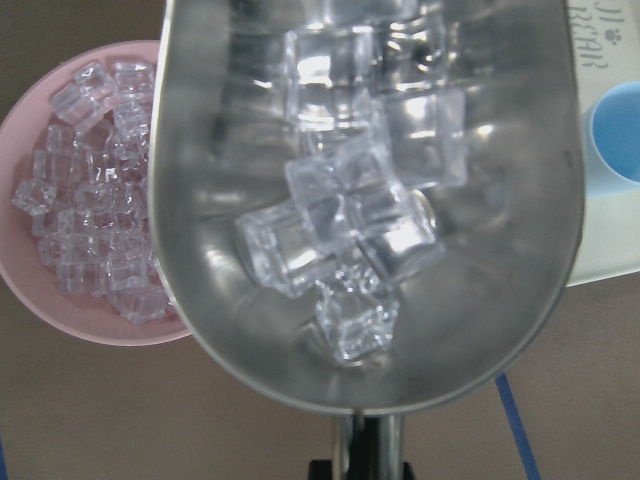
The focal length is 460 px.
Looking at this photo, what's the depth of pixel (293, 207)? 16.0 centimeters
Pixel (202, 104) is less than 10 centimeters from camera, true? (yes/no) no
What distance is pixel (586, 347) from the camera at? 38.4 centimeters
Could you estimate how far pixel (623, 300) is from the camera? 39.0 centimeters
